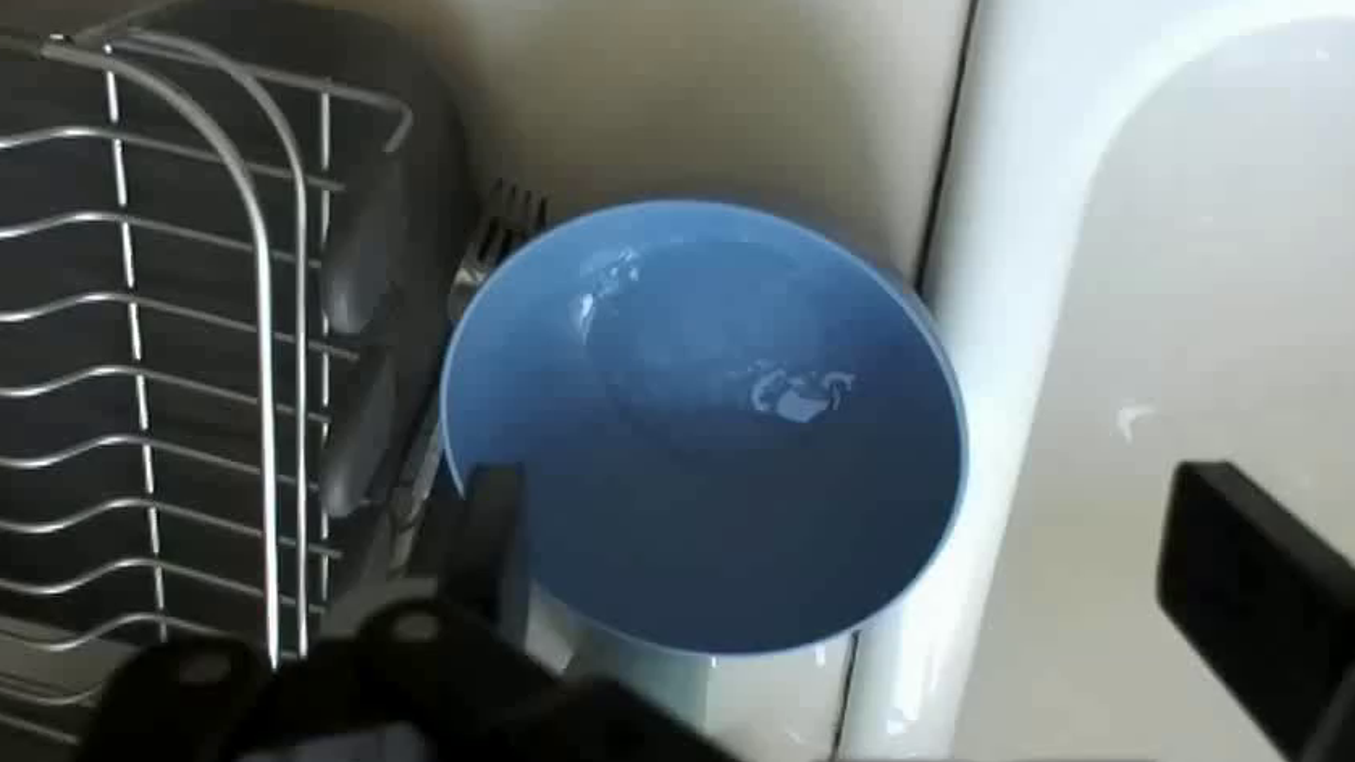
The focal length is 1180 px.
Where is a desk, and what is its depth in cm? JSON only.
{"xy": [682, 68], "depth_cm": 38.6}
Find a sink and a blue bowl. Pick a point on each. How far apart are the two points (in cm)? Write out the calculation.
Sink: at (1279, 230), depth ≈ 55.2 cm
Blue bowl: at (714, 423), depth ≈ 44.7 cm
Difference across the image ≈ 28.4 cm
Depth difference = 55.2 - 44.7 = 10.5 cm
Distance = √(difference across the image² + depth difference²) = √(28.4² + 10.5²) = 30.3 cm
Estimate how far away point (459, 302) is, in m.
0.406
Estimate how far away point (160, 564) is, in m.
0.501
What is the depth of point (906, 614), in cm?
45.4
